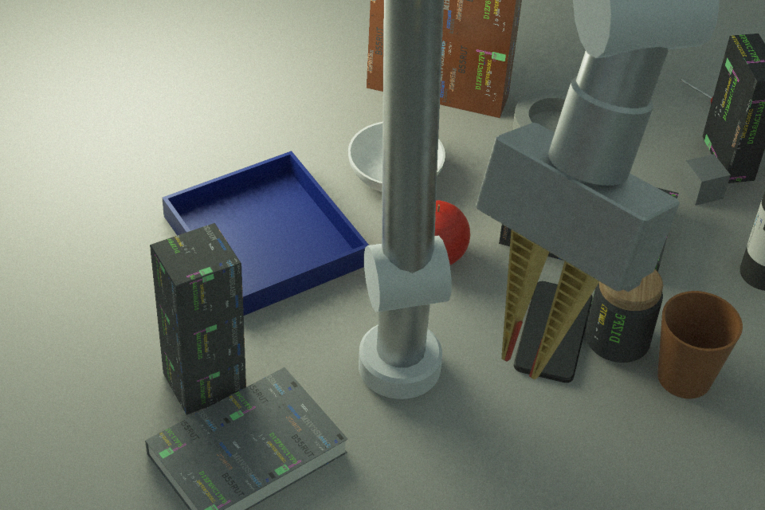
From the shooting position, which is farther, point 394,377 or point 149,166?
point 149,166

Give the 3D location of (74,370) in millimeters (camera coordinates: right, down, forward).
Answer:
(-348, 131, 1596)

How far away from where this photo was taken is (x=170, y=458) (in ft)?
4.879

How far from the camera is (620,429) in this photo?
157.3 centimetres

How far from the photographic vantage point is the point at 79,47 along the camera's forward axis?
200.7 cm

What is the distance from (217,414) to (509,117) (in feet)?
2.139

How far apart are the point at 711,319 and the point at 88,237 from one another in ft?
2.482

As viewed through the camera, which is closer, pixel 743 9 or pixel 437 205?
pixel 437 205

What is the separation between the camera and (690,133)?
76.17 inches

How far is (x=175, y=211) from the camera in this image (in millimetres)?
1736

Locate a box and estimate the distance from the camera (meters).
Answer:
(739, 108), 1.803 meters

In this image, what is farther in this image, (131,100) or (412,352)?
(131,100)

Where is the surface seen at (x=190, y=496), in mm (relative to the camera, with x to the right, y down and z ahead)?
(-198, 249, 1456)

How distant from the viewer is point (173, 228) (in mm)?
1757

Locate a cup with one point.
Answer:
[697, 329]

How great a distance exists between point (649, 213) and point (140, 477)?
0.718 m

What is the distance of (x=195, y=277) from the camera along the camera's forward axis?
1.419 meters

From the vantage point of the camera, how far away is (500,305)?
66.74 inches

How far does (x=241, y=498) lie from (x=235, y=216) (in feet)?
1.448
